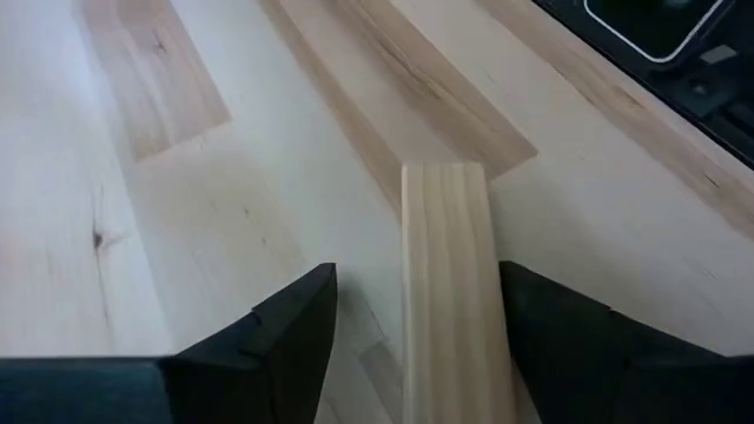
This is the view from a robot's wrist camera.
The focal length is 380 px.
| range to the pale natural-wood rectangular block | 95 millimetres |
